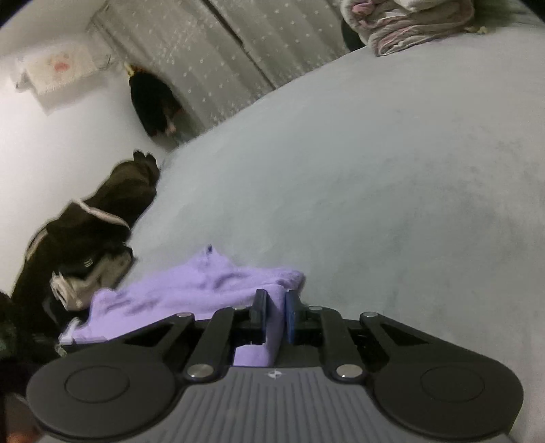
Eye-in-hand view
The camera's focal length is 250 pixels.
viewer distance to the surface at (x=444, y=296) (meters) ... 0.111
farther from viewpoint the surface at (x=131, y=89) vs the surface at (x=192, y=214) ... surface at (x=131, y=89)
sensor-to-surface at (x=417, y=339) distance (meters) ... 0.067
